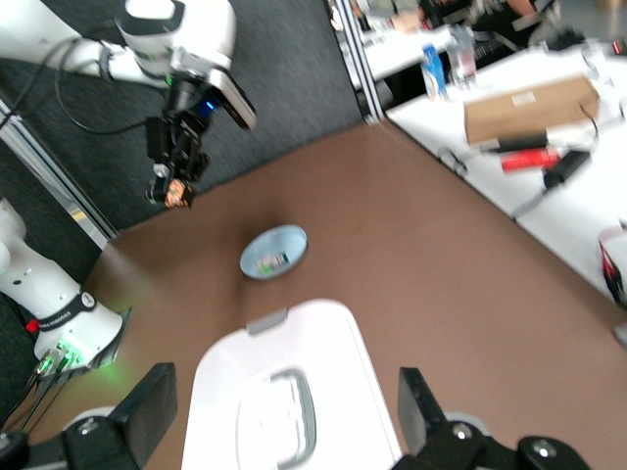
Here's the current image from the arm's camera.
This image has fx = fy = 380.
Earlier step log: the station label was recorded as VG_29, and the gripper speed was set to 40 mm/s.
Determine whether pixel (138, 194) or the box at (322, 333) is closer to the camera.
box at (322, 333)

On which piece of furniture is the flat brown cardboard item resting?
On the white table.

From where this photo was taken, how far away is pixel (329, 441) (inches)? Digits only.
14.8

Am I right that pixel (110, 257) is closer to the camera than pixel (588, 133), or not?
no

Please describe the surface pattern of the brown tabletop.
The brown tabletop is plain and uniform, without any printed pattern.

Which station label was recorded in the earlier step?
VG_29

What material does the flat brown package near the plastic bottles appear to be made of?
It appears to be made of cardboard.

